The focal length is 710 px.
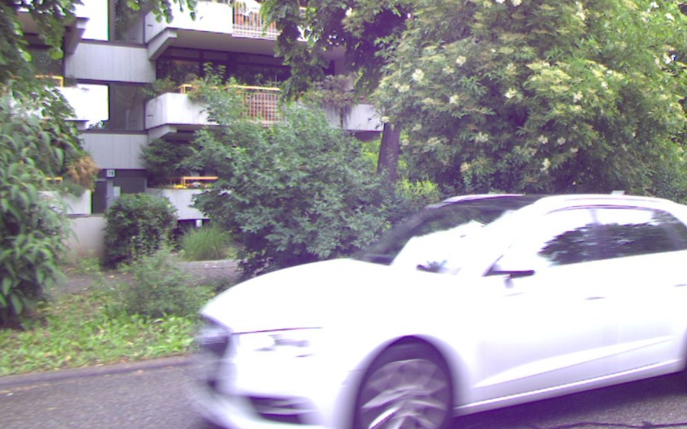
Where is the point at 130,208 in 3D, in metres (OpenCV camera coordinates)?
(-3.22, -0.11, 11.25)

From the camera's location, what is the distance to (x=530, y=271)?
4.33m

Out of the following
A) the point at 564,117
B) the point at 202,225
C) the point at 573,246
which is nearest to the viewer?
the point at 573,246

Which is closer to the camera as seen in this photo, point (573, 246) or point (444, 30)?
point (573, 246)

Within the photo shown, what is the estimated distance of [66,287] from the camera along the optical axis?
30.1 feet

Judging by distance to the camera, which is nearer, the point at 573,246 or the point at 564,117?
the point at 573,246

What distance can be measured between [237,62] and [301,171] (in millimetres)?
17377

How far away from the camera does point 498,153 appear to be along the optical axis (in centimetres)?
862

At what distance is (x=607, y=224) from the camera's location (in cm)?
492

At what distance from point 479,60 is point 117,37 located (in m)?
18.1

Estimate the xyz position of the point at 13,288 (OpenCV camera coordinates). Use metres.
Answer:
(-3.21, 0.68, 7.39)

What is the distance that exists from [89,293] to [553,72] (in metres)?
6.04

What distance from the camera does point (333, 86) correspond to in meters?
23.5

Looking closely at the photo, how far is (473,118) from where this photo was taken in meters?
8.68

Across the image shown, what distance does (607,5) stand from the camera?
8.07 m

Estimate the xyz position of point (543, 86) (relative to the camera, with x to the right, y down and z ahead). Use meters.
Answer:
(2.21, -1.37, 7.62)

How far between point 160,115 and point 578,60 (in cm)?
1586

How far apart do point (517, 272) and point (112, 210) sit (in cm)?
839

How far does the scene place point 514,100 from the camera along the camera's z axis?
8.30m

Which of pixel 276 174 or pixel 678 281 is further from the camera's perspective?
pixel 276 174

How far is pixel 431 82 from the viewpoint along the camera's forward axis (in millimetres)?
8401

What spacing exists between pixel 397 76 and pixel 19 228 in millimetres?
4704

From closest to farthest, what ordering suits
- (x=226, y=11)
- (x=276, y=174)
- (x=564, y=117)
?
1. (x=564, y=117)
2. (x=276, y=174)
3. (x=226, y=11)
